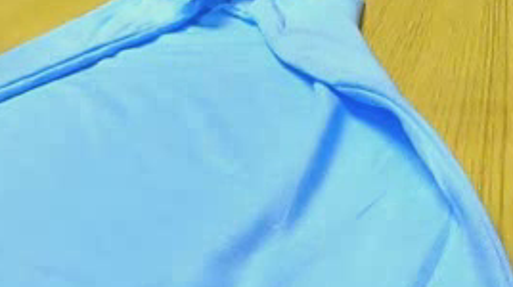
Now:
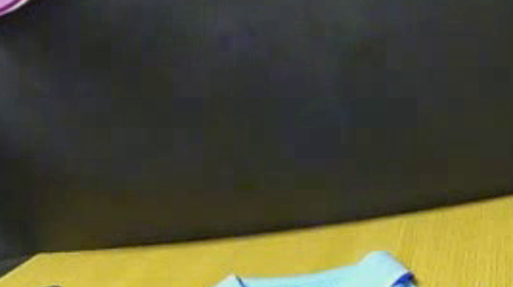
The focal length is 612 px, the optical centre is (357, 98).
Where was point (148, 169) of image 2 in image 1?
out of view
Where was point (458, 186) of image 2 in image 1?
out of view
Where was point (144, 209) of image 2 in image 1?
out of view
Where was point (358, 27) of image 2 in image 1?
out of view
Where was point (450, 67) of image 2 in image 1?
out of view
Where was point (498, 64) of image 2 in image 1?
out of view
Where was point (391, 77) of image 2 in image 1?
out of view
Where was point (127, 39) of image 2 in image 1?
out of view
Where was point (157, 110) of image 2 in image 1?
out of view
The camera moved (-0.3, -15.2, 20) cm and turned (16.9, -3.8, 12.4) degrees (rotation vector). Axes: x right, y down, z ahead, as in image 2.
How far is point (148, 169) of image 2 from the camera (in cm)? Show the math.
In image 1: out of view, so can't triangulate
Estimated depth ≈ 62.2 cm
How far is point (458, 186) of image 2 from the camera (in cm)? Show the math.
In image 1: out of view, so can't triangulate
Estimated depth ≈ 58.1 cm
